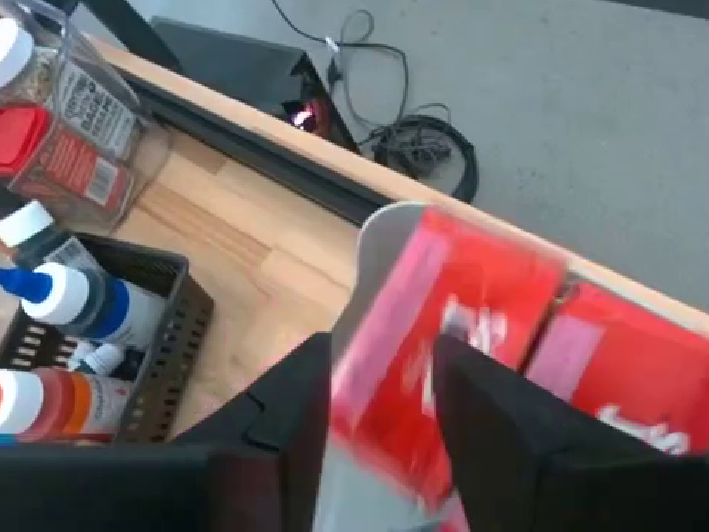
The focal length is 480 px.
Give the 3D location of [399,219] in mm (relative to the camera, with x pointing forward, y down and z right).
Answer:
(191, -18, 18)

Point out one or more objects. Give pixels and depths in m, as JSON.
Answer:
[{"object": "grey-blue bin", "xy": [386, 243], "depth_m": 0.196}, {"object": "blurred red box", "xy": [398, 358], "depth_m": 0.123}]

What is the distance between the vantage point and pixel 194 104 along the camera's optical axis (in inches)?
13.73

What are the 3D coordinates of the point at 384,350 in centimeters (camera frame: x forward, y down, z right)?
(12.4, 2.2, 0.8)

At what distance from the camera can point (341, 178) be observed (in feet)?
0.926

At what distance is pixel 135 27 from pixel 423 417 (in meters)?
0.529

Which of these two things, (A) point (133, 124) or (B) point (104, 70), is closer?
(B) point (104, 70)

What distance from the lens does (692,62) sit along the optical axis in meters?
1.074

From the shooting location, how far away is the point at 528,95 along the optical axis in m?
1.181

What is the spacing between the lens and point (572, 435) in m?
0.062

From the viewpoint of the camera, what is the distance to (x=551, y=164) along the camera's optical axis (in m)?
1.098

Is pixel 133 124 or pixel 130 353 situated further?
pixel 133 124

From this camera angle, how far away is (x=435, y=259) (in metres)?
0.129

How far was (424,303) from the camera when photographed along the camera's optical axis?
4.94 inches

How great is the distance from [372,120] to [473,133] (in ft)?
0.913

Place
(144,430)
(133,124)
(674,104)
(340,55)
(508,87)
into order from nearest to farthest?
(144,430), (133,124), (674,104), (508,87), (340,55)

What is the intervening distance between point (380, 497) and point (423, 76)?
49.44 inches

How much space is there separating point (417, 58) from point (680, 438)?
138.0 centimetres
